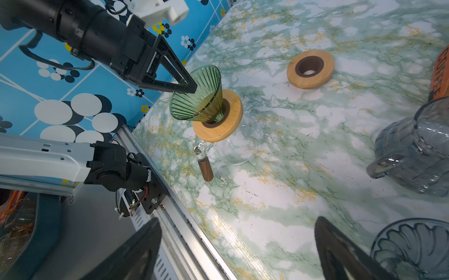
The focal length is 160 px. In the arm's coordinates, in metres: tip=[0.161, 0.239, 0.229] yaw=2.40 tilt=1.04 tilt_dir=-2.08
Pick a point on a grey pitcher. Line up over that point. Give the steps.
Grey pitcher: pixel (412, 143)
Spot straight below the gripper: (284, 230)
Error right in the picture ≈ 0.172 m
Error up in the picture ≈ 0.080 m
Picture right, in the arm's axes = (cos(yaw), sin(yaw)) = (cos(2.40), sin(2.40)) = (-0.737, 0.675)
Picture up, in the arm's axes = (-sin(yaw), cos(yaw)) = (-0.675, -0.737)
Move = error right * picture right + error up * picture up = 0.172 * (-0.737, 0.675) + 0.080 * (-0.675, -0.737) = (-0.181, 0.057) m
New position = tip + move = (0.161, 0.239) + (-0.181, 0.057) = (-0.020, 0.296) m
Length of the move = sqrt((-0.181)^2 + 0.057^2) = 0.190 m
Lined up before the move (within 0.02 m)? 0.190 >= 0.02, so no
